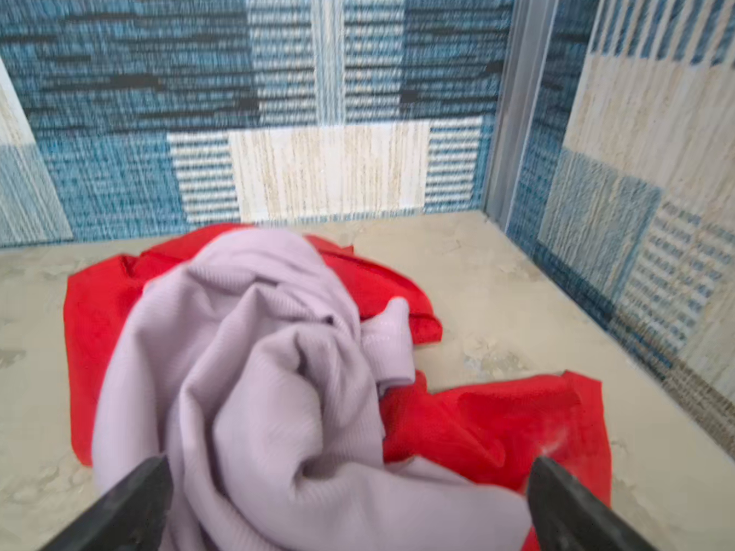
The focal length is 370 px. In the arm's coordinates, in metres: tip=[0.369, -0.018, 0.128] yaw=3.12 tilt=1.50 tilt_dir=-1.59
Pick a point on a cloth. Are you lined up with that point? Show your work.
Cloth: at (207, 338)
Where the gripper would land if it went straight down: (344, 484)
Offset right in the picture ≈ -0.053 m
Offset up in the picture ≈ 0.057 m
Picture right, in the arm's axes = (cos(yaw), sin(yaw)) = (cos(3.12), sin(3.12)) = (-1.000, 0.022)
Picture up, in the arm's axes = (-sin(yaw), cos(yaw)) = (-0.022, -1.000)
Move = offset right × picture right + offset up × picture up = -0.053 × (-1.000, 0.022) + 0.057 × (-0.022, -1.000) = (0.052, -0.058) m
Goal = tip + move = (0.369, -0.018) + (0.052, -0.058) = (0.421, -0.076) m
Length of the move = √(0.052² + (-0.058)²) = 0.078 m
Lined up (within 0.02 m)? 0.078 ≥ 0.02, so no
